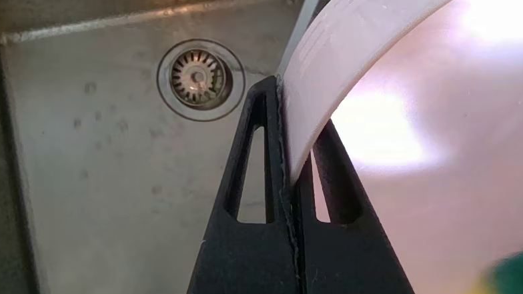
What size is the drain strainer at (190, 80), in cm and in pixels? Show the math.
Real size ≈ 11.6 cm
Endpoints: (157, 80), (244, 80)
Size in pixels = 244 - 157 = 87 px
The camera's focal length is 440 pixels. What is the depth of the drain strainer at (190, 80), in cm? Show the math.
Depth = focal length × real size / size in pixels = 440 × 11.6 / 87 = 58.7 cm
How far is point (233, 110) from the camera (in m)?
0.575
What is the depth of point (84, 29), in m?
0.575
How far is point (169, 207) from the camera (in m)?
0.518
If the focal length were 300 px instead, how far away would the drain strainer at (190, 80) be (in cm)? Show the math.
Depth = focal length × real size / size in pixels = 300 × 11.6 / 87 = 40.0 cm
